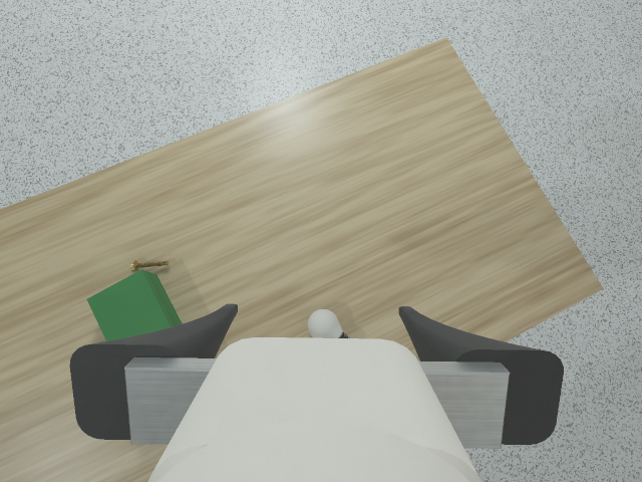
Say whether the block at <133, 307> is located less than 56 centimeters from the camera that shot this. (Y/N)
Y
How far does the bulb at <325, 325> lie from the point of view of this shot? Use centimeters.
26.7 centimeters
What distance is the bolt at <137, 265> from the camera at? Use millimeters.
287 millimeters
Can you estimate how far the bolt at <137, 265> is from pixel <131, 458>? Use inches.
5.6 inches
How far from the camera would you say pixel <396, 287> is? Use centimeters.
30.1 centimeters
